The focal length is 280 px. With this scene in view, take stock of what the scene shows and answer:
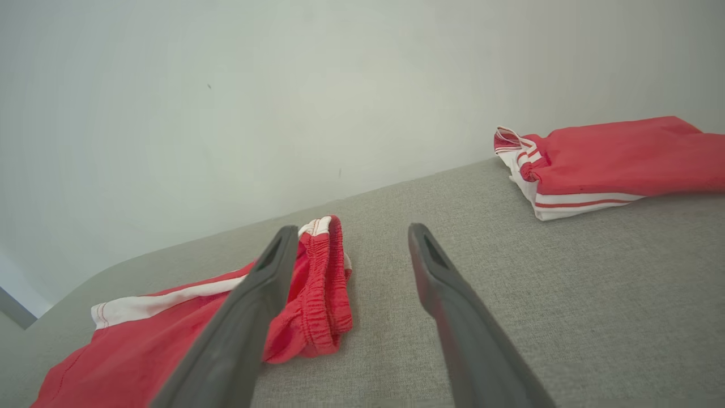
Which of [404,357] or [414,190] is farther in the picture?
[414,190]

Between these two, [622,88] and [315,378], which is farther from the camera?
[622,88]

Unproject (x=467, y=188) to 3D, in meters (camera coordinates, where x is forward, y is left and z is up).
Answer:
(0.354, -0.132, 0.048)

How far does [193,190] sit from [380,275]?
0.609m

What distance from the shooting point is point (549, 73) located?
50.8 cm

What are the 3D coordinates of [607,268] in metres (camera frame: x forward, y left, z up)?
(0.195, -0.177, -0.031)

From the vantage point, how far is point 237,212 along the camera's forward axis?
2.255 ft

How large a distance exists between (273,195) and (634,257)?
63.1 cm

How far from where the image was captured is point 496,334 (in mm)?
64

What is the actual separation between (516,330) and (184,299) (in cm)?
32.0

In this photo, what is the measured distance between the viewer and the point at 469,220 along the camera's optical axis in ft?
0.951

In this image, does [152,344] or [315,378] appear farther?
[152,344]

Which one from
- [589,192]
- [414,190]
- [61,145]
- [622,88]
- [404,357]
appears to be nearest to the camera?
[404,357]

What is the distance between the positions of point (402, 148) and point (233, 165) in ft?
1.271

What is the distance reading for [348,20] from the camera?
1.600ft

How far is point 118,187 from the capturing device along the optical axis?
26.65 inches

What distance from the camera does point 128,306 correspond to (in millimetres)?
309

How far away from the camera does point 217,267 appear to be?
361 millimetres

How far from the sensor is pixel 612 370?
0.146 m

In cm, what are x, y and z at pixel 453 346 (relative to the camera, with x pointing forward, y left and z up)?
(6.7, -2.2, -2.9)

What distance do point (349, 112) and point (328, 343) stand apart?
0.492m

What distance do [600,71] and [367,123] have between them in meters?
0.452

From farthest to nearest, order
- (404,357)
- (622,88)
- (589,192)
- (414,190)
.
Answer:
(622,88), (414,190), (589,192), (404,357)
